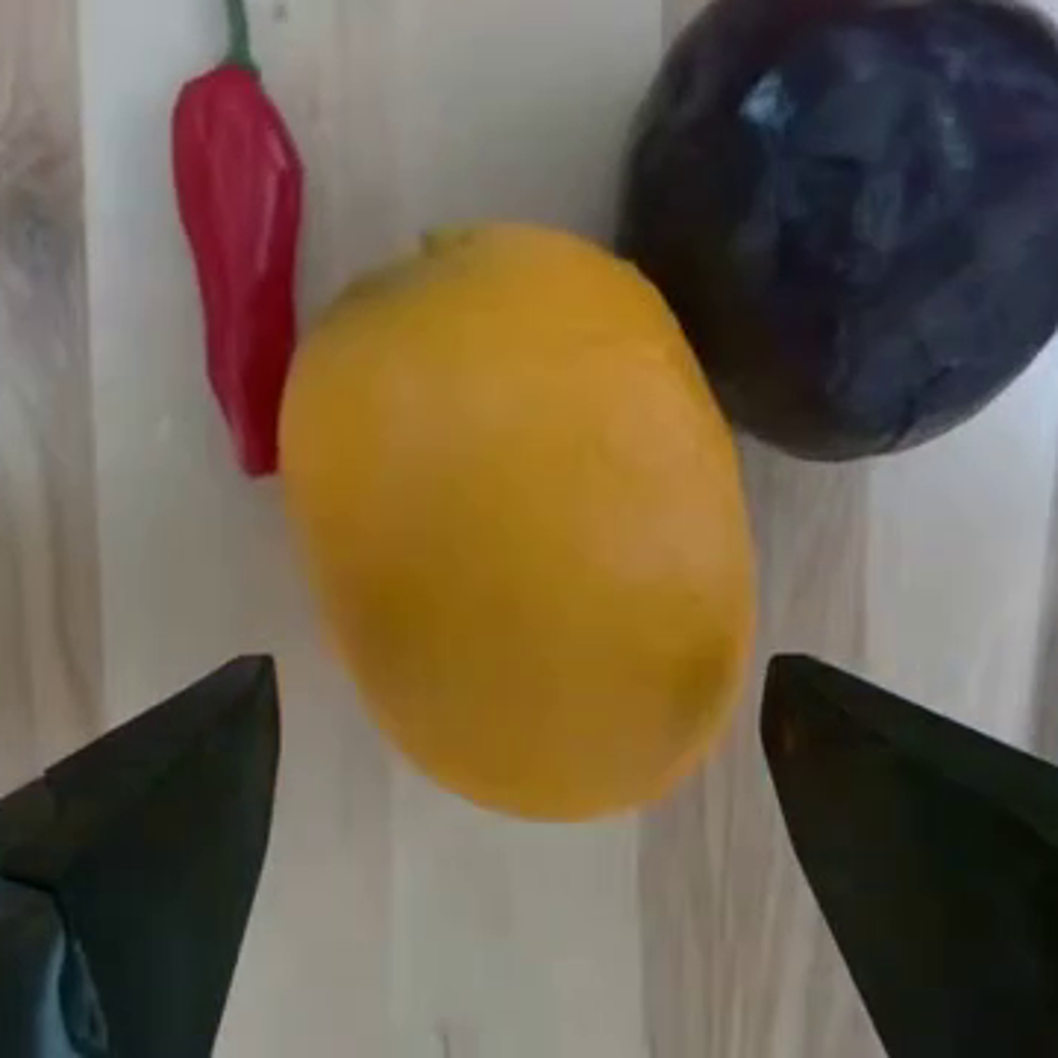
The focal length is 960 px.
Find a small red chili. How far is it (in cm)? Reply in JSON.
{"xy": [233, 148], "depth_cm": 12.8}
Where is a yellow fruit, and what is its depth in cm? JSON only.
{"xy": [515, 465], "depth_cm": 10.2}
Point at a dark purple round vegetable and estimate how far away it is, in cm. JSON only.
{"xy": [874, 157], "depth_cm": 10.7}
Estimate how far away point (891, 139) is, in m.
0.11
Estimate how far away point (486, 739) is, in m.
0.11
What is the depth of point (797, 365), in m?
0.12
